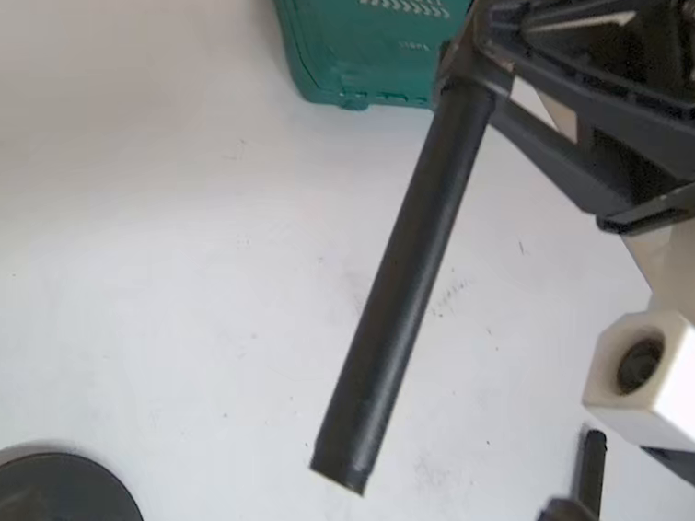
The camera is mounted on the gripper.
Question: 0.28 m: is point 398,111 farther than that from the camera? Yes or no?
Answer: yes

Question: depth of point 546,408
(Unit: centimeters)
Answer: Its depth is about 56.7 cm.

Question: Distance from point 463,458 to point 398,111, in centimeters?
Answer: I get 30.4 cm.

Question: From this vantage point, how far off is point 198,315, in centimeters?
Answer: I'd estimate 41.9 cm.

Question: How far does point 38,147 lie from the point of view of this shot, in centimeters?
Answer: 39.5 cm, roughly.

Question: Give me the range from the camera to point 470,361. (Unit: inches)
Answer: Looks like 21.3 in.

